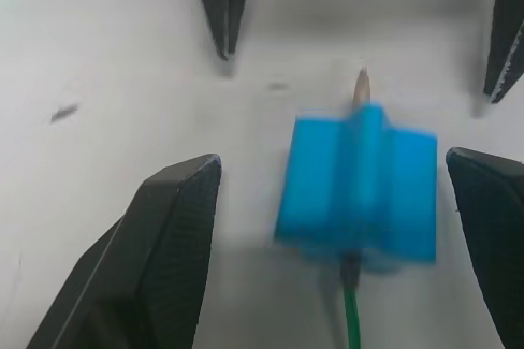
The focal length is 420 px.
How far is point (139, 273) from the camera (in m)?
0.057
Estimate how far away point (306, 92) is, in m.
0.124
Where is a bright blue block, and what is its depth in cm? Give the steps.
Location: (360, 175)
Edges: (286, 175), (435, 185)
Span in pixels = sqrt((435 - 286)^2 + (185 - 175)^2) = 149 px
Real span ≈ 3.2 cm
Depth = focal length * real span / span in pixels = 420 * 3.2 / 149 = 9.0 cm
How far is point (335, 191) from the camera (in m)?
0.084
